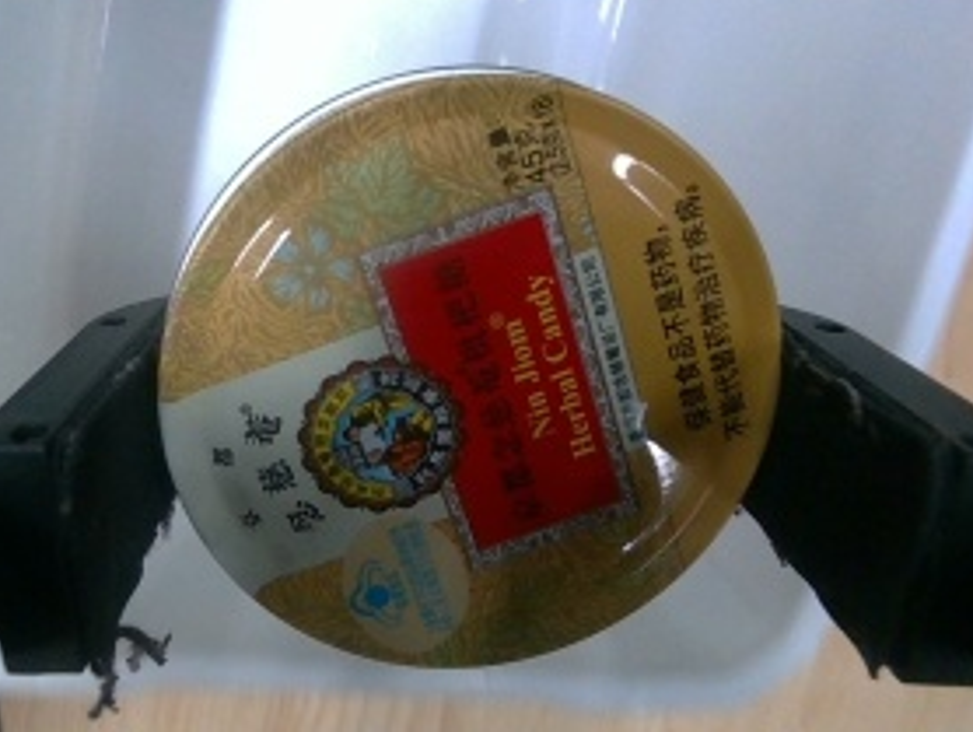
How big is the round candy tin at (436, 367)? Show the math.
Actual span: about 6.6 cm
Edges: (162, 367), (775, 367)
Span in the image = 775 - 162 = 613 px
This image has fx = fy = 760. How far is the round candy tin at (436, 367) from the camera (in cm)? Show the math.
Depth = focal length * actual span / span in the image = 760 * 6.6 / 613 = 8.2 cm
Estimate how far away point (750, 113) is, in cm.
25.6
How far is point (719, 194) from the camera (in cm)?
7.8
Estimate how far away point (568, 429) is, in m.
0.081
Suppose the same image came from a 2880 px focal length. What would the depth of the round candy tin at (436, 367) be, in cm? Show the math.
Depth = focal length * actual span / span in the image = 2880 * 6.6 / 613 = 31.0 cm
